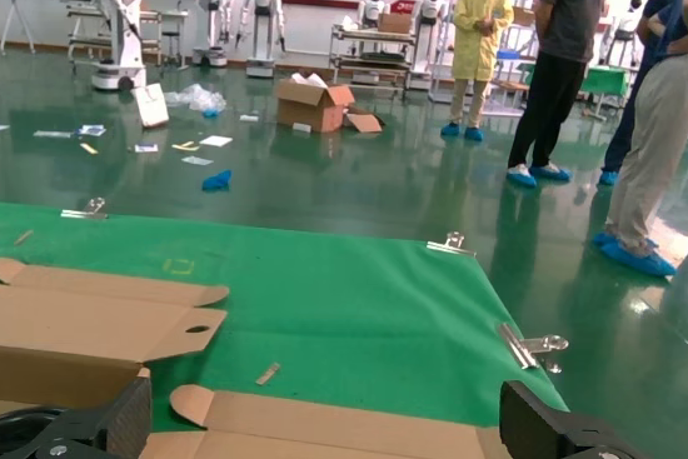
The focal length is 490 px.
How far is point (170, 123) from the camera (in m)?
4.385
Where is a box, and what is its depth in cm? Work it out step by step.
Position in the image: (307, 104)
Endpoints: (278, 103), (344, 109)
Size in the image = √((344 - 278)² + (109 - 103)²) = 66 px
True size ≈ 62.1 cm
Depth = focal length × true size / size in the image = 490 × 62.1 / 66 = 461.0 cm
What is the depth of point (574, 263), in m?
2.489
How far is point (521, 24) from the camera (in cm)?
580.0
